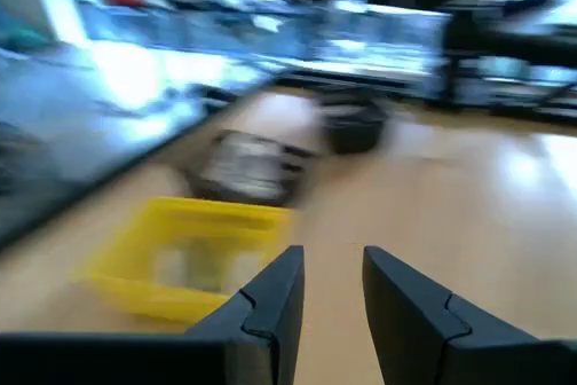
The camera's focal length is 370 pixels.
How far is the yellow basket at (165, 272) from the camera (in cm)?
32.1
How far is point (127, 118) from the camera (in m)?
2.735
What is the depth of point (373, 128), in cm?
51.3
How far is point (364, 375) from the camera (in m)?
0.276
